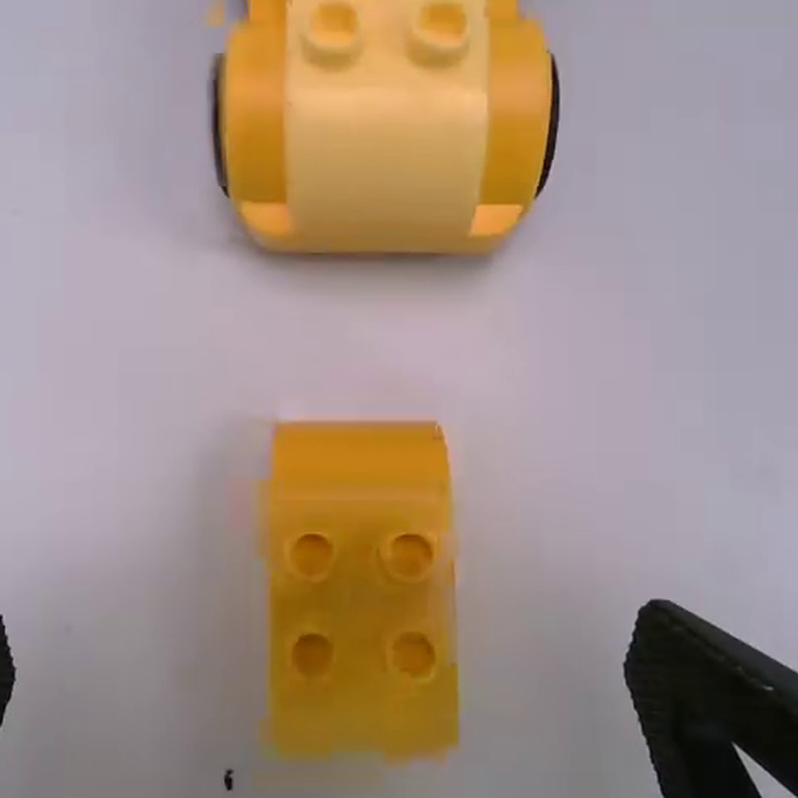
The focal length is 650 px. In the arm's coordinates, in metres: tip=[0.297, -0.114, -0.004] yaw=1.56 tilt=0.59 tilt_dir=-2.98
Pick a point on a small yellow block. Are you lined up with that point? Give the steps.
Small yellow block: at (363, 624)
Where the gripper would land: (330, 623)
Gap right in the picture ≈ 0.005 m
Gap up in the picture ≈ 0.000 m
Picture right, in the arm's axes = (cos(yaw), sin(yaw)) = (cos(1.56), sin(1.56)) = (0.011, 1.000)
Picture up, in the arm's axes = (-sin(yaw), cos(yaw)) = (-1.000, 0.011)
Move = gap right * picture right + gap up * picture up = 0.005 * (0.011, 1.000) + 0.000 * (-1.000, 0.011) = (0.000, 0.005) m
Target = tip + move = (0.297, -0.114) + (0.000, 0.005) = (0.297, -0.109) m
Distance to move = sqrt(0.000^2 + 0.005^2) = 0.005 m
Lined up (within 0.02 m)? 0.005 < 0.02, so yes
